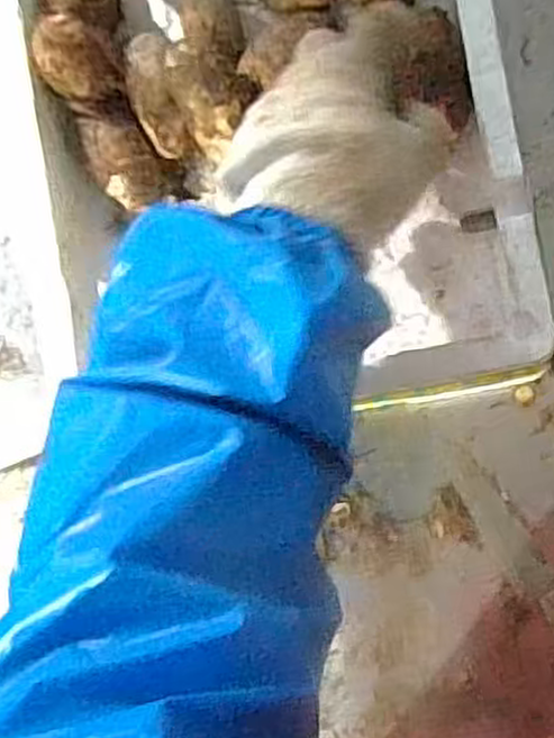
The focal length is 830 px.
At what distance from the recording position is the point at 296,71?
1.382ft

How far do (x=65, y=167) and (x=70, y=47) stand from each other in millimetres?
65

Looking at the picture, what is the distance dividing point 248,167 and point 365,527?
22.9 centimetres

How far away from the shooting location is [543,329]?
424 mm

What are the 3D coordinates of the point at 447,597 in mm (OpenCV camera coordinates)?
(106, 142, 488)

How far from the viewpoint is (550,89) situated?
0.51 meters

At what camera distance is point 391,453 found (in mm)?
512

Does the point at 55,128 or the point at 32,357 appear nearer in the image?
the point at 55,128

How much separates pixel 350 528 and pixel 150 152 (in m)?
0.26

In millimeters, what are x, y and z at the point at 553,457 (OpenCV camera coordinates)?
(169, 54, 479)

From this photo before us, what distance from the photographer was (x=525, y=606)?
18.42 inches

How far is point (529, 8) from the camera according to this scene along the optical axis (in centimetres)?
51.8

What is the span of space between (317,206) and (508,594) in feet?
0.86

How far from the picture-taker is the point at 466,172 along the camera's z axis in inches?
19.46

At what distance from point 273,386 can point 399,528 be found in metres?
0.23

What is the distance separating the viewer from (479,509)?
489 millimetres

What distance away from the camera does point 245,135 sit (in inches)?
16.26

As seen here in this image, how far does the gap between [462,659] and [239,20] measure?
0.41 metres

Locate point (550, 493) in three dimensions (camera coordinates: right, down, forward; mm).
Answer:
(166, 76, 477)
